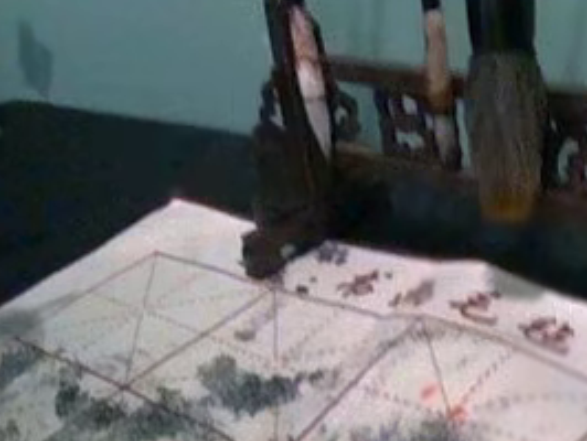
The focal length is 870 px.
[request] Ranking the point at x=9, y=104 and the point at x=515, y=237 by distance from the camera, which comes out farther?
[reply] The point at x=9, y=104
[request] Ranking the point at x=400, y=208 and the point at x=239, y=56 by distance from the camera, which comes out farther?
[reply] The point at x=239, y=56
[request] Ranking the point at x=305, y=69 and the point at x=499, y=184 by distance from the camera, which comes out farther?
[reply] The point at x=305, y=69
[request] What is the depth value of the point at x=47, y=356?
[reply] Roughly 44.3 cm
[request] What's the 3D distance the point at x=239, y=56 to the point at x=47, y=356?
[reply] Roughly 30.3 cm
